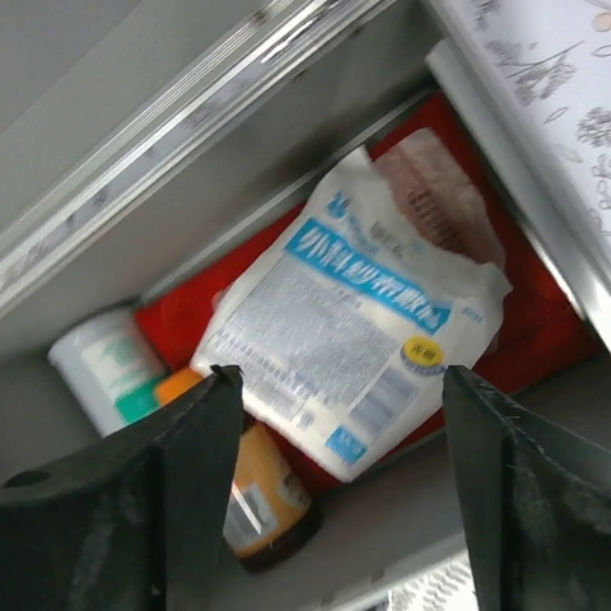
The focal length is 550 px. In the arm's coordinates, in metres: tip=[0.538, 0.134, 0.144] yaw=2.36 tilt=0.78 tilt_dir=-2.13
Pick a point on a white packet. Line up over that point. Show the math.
White packet: pixel (357, 308)
Spot straight below the gripper: (381, 338)
Error right in the picture ≈ -0.009 m
Error up in the picture ≈ 0.012 m
Picture right, in the arm's axes = (cos(yaw), sin(yaw)) = (cos(2.36), sin(2.36)) = (-0.710, 0.704)
Picture up, in the arm's axes = (-sin(yaw), cos(yaw)) = (-0.704, -0.710)
Move = error right * picture right + error up * picture up = -0.009 * (-0.710, 0.704) + 0.012 * (-0.704, -0.710) = (-0.002, -0.015) m
Goal = tip + move = (0.538, 0.134) + (-0.002, -0.015) = (0.536, 0.119) m
Distance to move = sqrt((-0.002)^2 + (-0.015)^2) = 0.015 m
Lined up before moving (within 0.02 m)? 0.015 < 0.02, so yes
